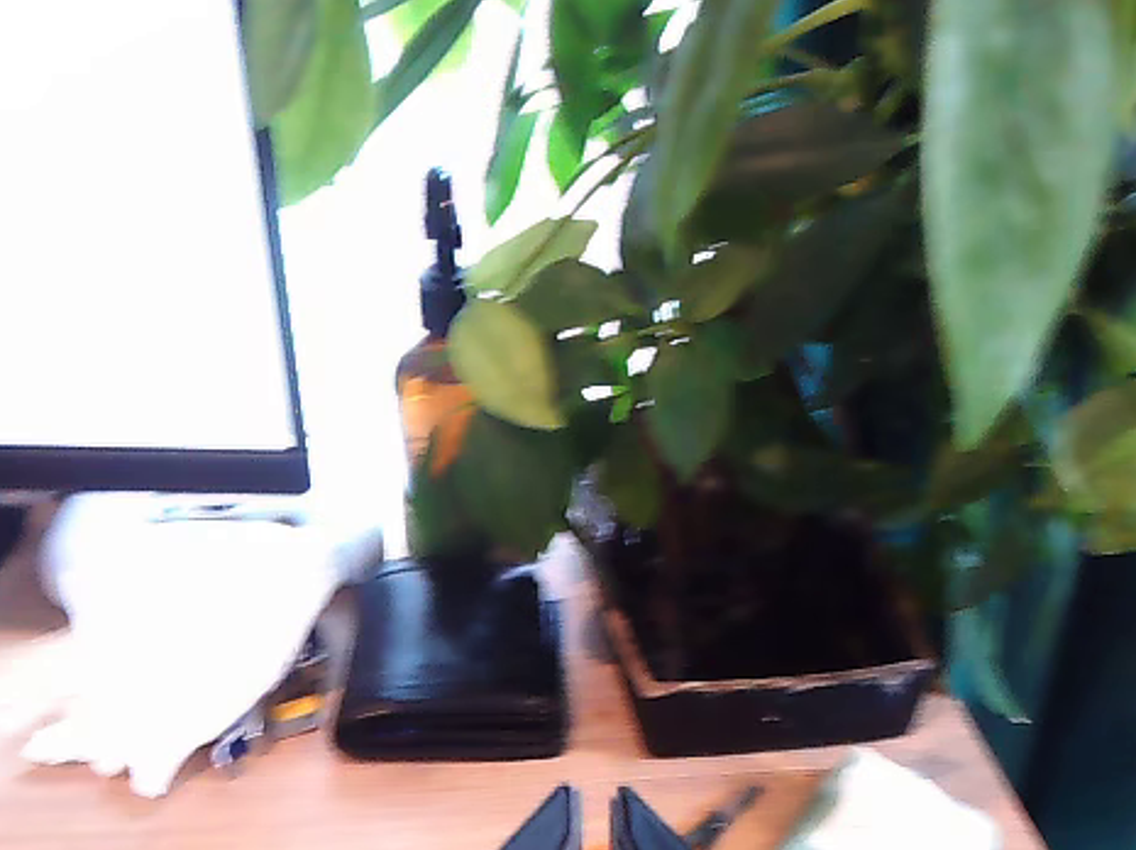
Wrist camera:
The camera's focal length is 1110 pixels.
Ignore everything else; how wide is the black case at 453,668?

0.088 m.

